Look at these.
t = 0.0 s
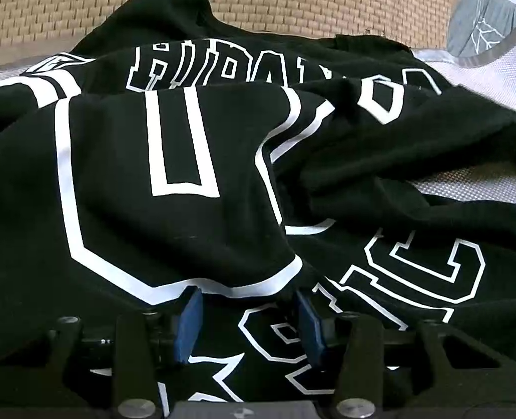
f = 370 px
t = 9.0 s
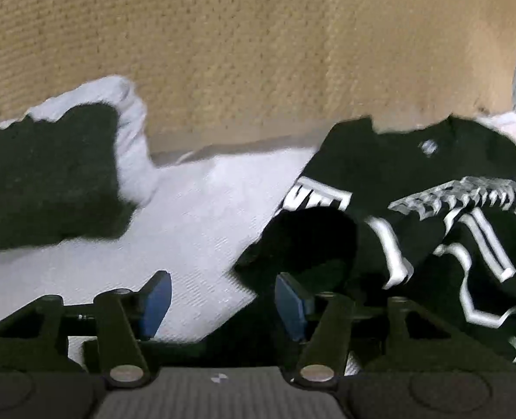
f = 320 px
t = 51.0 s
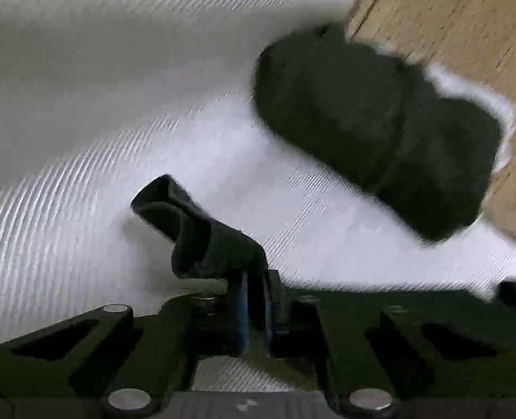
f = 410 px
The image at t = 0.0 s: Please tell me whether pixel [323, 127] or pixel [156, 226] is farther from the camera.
Of pixel [323, 127] and pixel [156, 226], the one sitting further away is pixel [323, 127].
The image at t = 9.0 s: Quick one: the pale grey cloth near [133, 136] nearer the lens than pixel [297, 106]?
yes
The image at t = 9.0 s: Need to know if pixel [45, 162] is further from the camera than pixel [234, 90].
no
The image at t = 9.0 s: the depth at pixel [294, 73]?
The estimated depth of pixel [294, 73] from the camera is 411 millimetres.
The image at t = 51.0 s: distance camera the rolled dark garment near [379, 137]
Measured from the camera, the rolled dark garment near [379, 137] is 339 millimetres away.
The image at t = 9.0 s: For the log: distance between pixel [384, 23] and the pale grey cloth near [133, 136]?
A string stretched from pixel [384, 23] to the pale grey cloth near [133, 136] would measure 394 millimetres.
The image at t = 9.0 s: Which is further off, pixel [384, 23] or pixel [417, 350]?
Between pixel [384, 23] and pixel [417, 350], the one lying at greater depth is pixel [384, 23].
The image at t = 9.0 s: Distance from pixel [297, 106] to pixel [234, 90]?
The actual distance between pixel [234, 90] and pixel [297, 106] is close to 92 millimetres.
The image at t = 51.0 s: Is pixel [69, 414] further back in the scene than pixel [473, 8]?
no
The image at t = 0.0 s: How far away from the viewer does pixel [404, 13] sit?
The depth at pixel [404, 13] is 464 millimetres.
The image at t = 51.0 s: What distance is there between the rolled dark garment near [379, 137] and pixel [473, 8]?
The straight-line distance between the rolled dark garment near [379, 137] and pixel [473, 8] is 226 millimetres.
